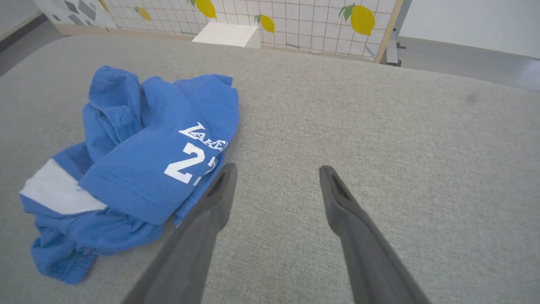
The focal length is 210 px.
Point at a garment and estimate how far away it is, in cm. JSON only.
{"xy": [139, 169], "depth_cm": 15.8}
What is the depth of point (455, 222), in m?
0.18
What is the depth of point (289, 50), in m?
0.84
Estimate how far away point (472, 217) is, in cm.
18.0
